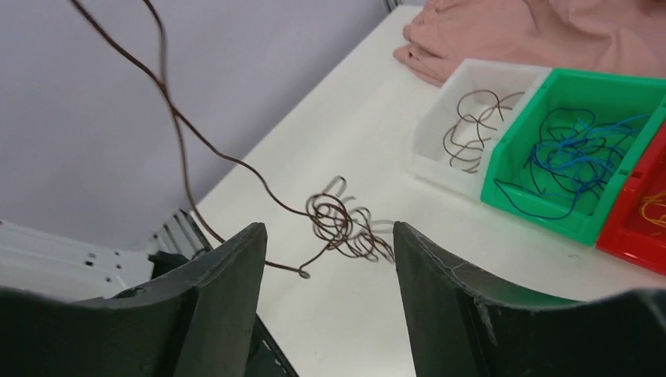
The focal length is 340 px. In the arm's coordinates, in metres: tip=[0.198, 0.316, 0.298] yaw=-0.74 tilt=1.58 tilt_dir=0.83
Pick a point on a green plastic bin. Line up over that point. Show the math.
Green plastic bin: pixel (620, 97)
Where the gripper would land: (452, 366)
Error right in the image ≈ 0.247 m
Error up in the image ≈ 0.235 m
Image right, in the arm's axes = (cos(yaw), sin(yaw)) = (cos(-0.74), sin(-0.74)) = (0.738, -0.674)
Image up, in the arm's axes = (-sin(yaw), cos(yaw)) = (0.674, 0.738)
Move = error right · image right + error up · image up = 0.247 · (0.738, -0.674) + 0.235 · (0.674, 0.738) = (0.341, 0.007) m
Goal = tip + move = (0.198, 0.316) + (0.341, 0.007) = (0.539, 0.323) m
Length of the move = √(0.341² + 0.007²) = 0.341 m
Lined up to begin with (within 0.02 m)? 0.341 ≥ 0.02, so no
